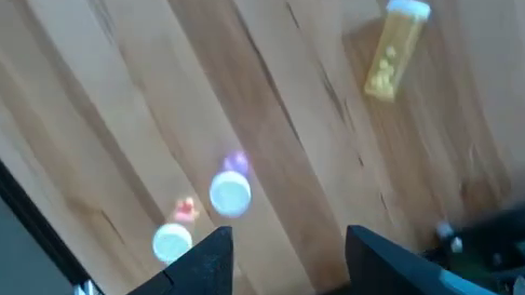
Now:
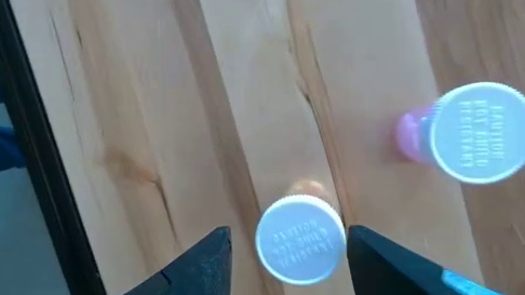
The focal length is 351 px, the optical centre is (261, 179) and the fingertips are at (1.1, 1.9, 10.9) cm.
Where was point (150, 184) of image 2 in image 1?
[98, 213]
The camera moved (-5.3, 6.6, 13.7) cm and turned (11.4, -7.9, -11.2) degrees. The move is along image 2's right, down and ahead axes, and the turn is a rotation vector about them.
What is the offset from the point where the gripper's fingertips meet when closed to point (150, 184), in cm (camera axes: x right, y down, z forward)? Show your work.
Match in image 1: (98, 213)
Lens distortion: small
Corrected for the turn = (98, 213) rotated by (-11.4, 7.9, 11.2) degrees = (140, 254)
Shift in y = 254 - 184 = 70 px
Pixels from centre = 254 - 179 = 75 px
Depth = (focal length × move down - pixels from centre × move ahead) / shift = (351 × 6.6 - 75 × 13.7) / 70 = (2316.6 - 1027.5) / 70 = 1289.1 / 70 = 18.4 cm
Right of the camera = (x - centre x) × depth / focal length = (150 - 261) × 18.4 / 351 = -5.8 cm
Down from the camera = (y - centre y) × depth / focal length = (184 - 179) × 18.4 / 351 = 0.3 cm
Offset = (right, down, depth) - fingertips = (-5.8, 0.3, 18.4) - (1.1, 1.9, 10.9) = (-6.9, -1.6, 7.5) cm
Would the fingertips close on that exact spot? no
